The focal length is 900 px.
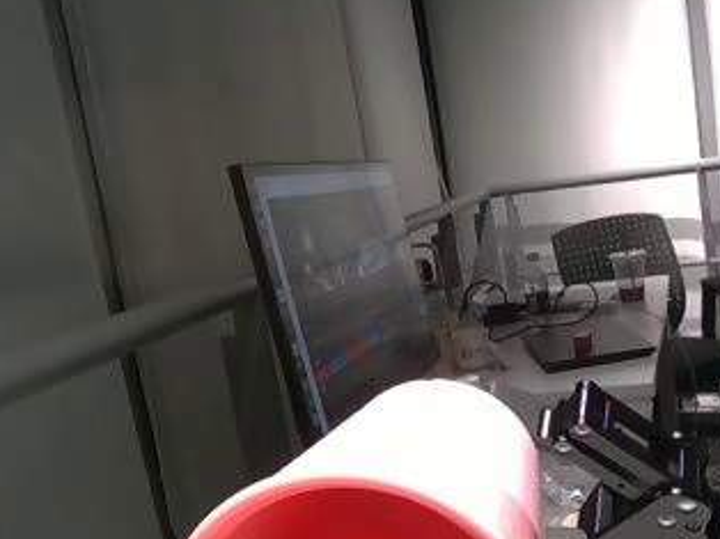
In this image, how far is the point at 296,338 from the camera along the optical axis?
1.068 m

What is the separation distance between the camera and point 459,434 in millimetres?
180

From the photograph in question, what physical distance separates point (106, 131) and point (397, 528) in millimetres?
1358

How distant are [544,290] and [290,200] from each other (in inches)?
56.41

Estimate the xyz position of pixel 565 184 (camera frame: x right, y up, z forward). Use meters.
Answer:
(0.769, 0.317, 3.303)

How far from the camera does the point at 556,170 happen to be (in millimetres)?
3327

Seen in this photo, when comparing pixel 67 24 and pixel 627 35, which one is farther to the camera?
pixel 627 35

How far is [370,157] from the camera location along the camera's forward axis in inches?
110.23

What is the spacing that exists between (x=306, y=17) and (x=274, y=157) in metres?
0.532

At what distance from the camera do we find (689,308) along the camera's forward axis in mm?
3176

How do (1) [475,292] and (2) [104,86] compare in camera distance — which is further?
(1) [475,292]

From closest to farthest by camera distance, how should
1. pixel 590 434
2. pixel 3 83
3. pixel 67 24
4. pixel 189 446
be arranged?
pixel 590 434, pixel 3 83, pixel 67 24, pixel 189 446

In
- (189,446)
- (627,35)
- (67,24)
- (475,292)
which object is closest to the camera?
(67,24)

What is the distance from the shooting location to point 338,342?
1.186 m

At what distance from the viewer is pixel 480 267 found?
10.106ft

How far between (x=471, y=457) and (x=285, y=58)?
2163mm

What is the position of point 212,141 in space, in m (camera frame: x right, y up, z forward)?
(-0.281, 0.249, 1.818)

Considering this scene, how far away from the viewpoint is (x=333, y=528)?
20.9 cm

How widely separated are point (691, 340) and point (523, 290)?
76.0 cm

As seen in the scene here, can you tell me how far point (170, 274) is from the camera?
1.607 meters

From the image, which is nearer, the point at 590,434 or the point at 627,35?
the point at 590,434

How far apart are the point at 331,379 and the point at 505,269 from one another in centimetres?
184.2

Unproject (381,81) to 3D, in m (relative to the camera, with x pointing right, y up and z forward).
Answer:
(0.078, 0.605, 2.938)
